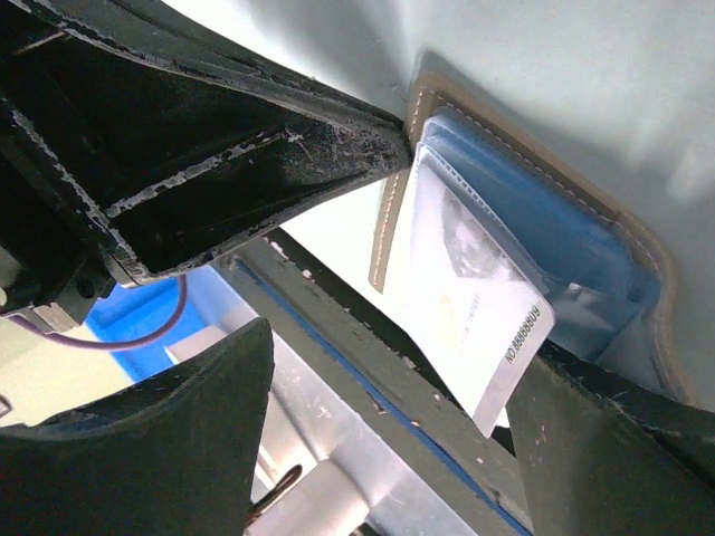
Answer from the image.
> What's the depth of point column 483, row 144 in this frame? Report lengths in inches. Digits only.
4.4
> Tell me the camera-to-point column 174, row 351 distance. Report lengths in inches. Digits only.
21.6
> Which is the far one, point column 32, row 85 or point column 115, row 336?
point column 115, row 336
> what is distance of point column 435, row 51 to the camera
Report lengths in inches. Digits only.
4.5
